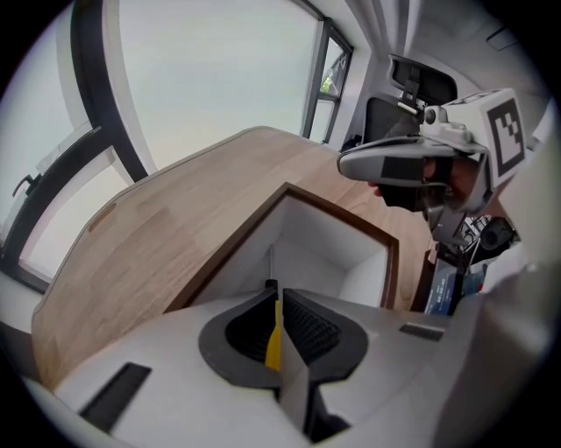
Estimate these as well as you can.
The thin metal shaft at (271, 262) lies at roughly 17 cm from the camera.
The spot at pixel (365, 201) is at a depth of 28 cm.
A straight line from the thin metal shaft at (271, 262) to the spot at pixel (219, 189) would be 19 cm long.
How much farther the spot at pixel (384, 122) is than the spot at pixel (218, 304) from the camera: 42 cm.
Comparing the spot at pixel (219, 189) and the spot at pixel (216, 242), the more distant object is the spot at pixel (219, 189).
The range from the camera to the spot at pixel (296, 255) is 18 cm.
